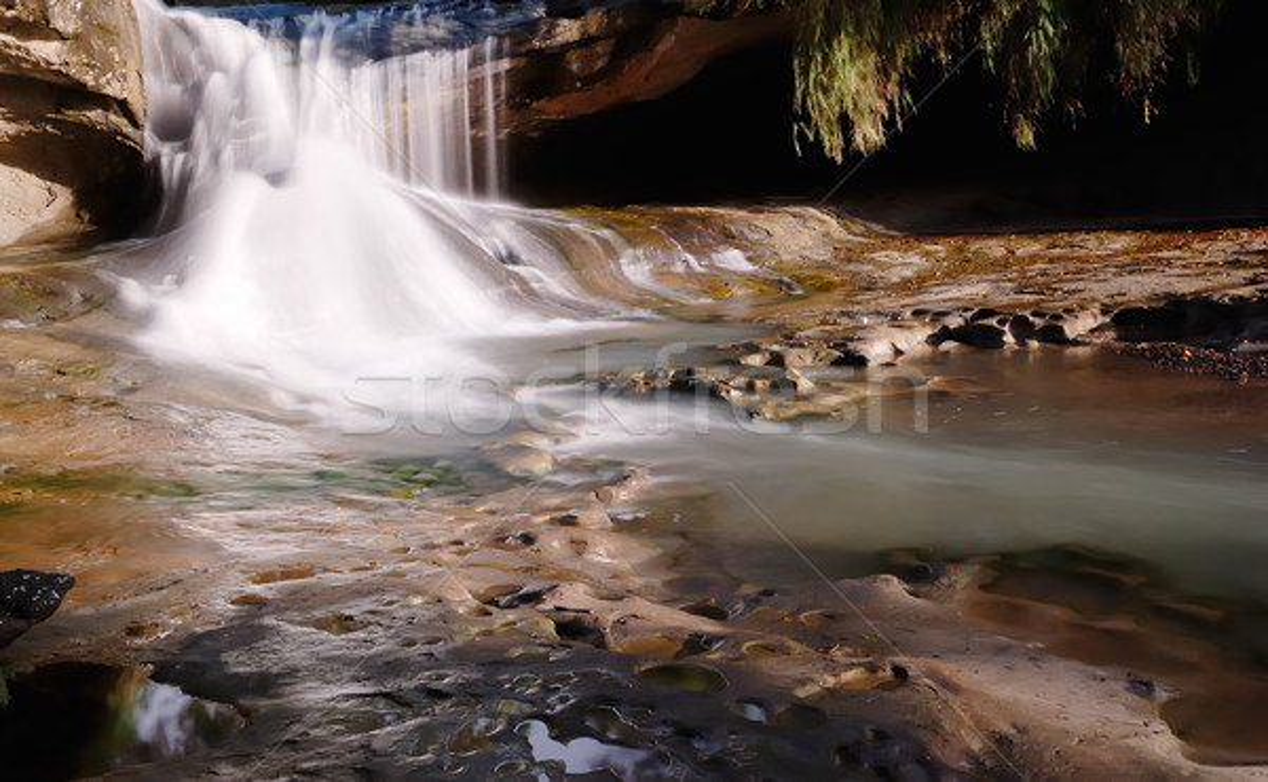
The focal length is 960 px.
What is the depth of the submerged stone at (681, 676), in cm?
196.2
